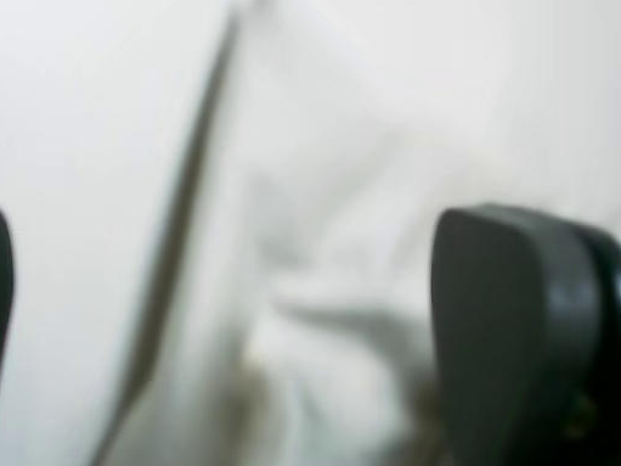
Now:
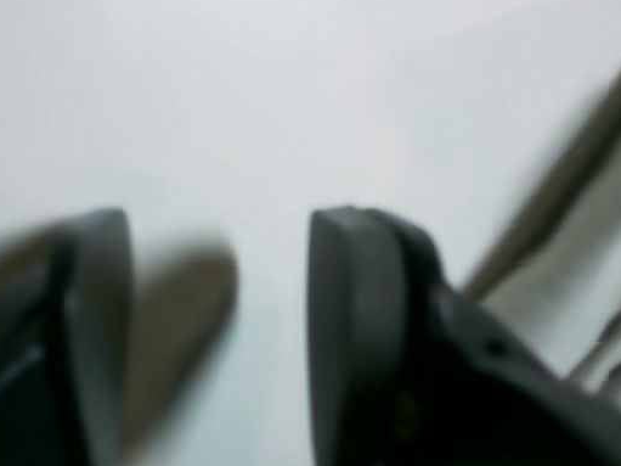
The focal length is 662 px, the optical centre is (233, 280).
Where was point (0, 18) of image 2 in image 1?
out of view
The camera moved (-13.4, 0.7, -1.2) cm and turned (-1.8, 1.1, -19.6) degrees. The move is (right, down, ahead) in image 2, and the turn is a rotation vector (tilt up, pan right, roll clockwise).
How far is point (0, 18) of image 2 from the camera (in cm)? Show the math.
Match in image 1: out of view, so can't triangulate
Depth by eye: about 10.0 cm
